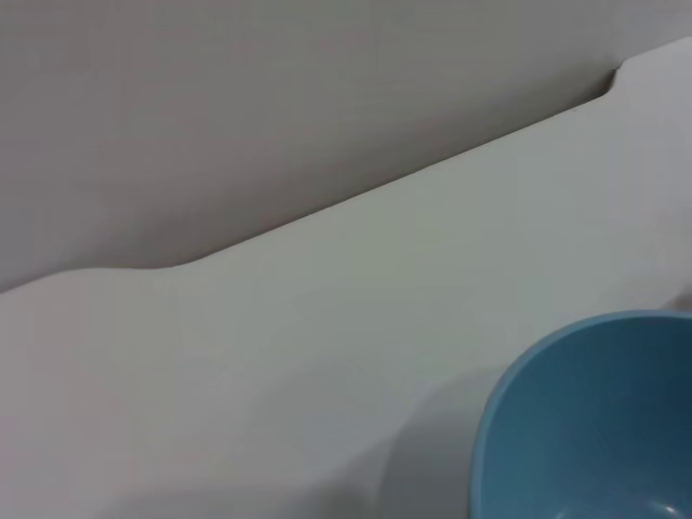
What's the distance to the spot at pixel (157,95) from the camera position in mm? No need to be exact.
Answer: ~279 mm
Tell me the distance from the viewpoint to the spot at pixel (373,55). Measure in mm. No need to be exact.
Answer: ~332 mm
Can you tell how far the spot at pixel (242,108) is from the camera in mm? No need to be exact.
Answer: ~308 mm
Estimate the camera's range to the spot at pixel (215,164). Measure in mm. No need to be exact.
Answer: ~322 mm
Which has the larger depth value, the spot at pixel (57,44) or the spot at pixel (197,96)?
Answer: The spot at pixel (197,96)
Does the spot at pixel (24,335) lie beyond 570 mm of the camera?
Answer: No
